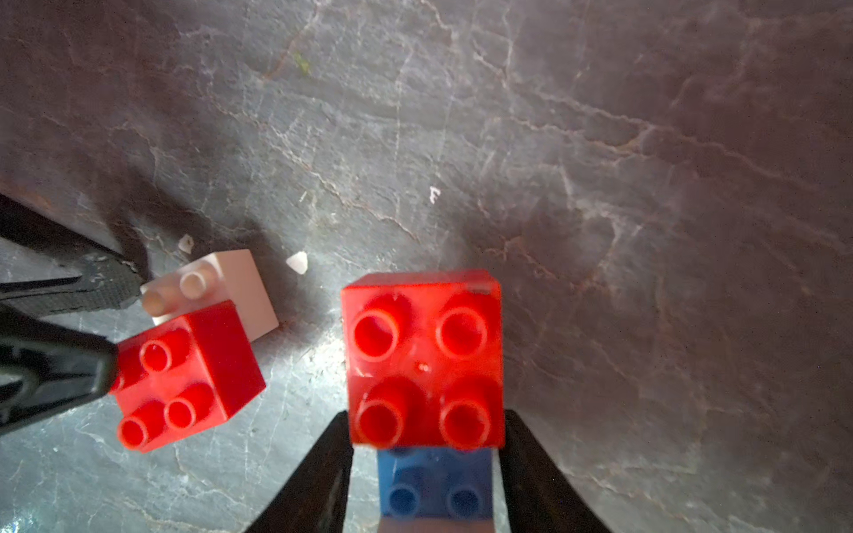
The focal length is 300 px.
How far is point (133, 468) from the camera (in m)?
0.135
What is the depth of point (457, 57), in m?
0.108
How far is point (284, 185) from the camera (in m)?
0.118
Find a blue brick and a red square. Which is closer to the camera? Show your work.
Blue brick: at (433, 482), depth ≈ 7.9 cm
Red square: at (422, 323), depth ≈ 5.8 cm
Comparison: 5.8 < 7.9
Closer to the camera: red square
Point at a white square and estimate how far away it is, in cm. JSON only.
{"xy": [217, 278], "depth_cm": 10.3}
